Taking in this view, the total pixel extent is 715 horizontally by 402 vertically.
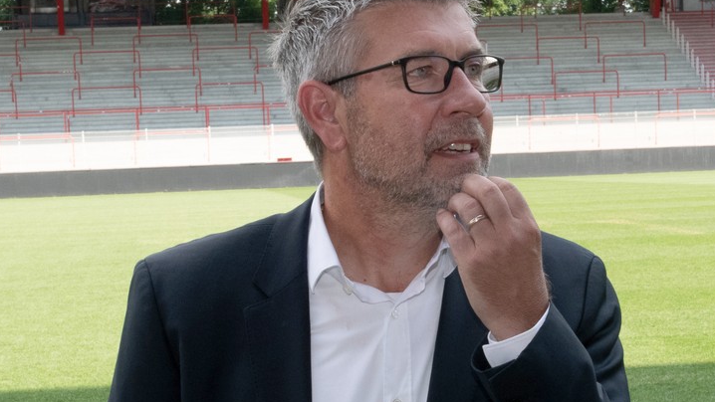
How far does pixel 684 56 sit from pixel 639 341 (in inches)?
1245

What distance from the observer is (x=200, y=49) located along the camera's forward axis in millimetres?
37518

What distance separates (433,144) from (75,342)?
638 centimetres

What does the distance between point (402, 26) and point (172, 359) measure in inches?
27.9

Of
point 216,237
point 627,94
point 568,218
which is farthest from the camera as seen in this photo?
point 627,94

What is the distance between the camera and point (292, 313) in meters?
2.11

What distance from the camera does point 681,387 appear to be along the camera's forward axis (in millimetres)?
6070

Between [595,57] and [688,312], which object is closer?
[688,312]

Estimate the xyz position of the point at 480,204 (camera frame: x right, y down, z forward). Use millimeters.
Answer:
(192, 6, 1898)

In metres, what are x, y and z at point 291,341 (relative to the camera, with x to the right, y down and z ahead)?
(-0.11, 0.24, 2.09)

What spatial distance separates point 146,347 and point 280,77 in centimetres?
63

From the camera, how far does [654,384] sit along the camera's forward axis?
20.2ft

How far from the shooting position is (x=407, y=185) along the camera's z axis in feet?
7.10

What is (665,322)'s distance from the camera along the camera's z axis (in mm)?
7839

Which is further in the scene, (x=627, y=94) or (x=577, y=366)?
(x=627, y=94)

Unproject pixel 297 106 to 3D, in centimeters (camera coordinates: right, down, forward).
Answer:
(-11, -18, 238)

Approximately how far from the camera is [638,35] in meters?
38.3

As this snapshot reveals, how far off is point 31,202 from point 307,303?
2306 cm

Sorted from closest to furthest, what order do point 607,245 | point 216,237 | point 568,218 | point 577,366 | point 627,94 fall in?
point 577,366 < point 216,237 < point 607,245 < point 568,218 < point 627,94

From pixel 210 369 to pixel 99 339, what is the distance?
6243 mm

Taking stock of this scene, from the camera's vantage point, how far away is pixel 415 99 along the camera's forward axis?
7.08 feet

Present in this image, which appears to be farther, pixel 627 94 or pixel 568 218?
pixel 627 94

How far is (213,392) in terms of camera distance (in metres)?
2.14
